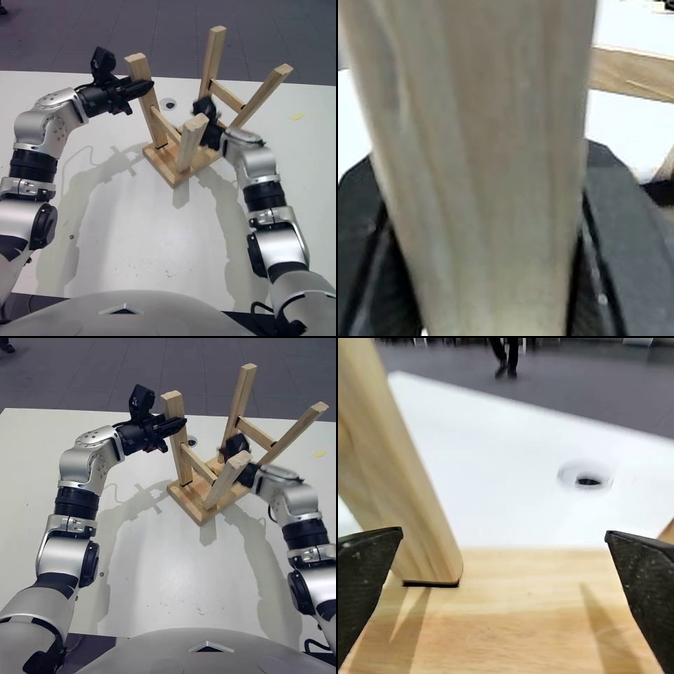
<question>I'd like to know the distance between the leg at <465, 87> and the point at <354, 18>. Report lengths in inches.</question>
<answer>It comes to 0.5 inches.</answer>
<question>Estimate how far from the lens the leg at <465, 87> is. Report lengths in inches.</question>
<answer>Maybe 2.1 inches.</answer>
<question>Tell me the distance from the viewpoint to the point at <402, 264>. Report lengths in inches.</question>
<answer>Looks like 2.7 inches.</answer>
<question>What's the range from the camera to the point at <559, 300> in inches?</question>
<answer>Its depth is about 2.7 inches.</answer>
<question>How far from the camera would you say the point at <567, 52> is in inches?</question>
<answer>Roughly 2.0 inches from the viewpoint.</answer>
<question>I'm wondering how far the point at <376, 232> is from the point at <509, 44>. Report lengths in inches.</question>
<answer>My estimate is 1.3 inches.</answer>
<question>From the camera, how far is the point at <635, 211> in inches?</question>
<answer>Approximately 2.7 inches.</answer>
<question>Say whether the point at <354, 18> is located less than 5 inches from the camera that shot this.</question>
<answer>yes</answer>
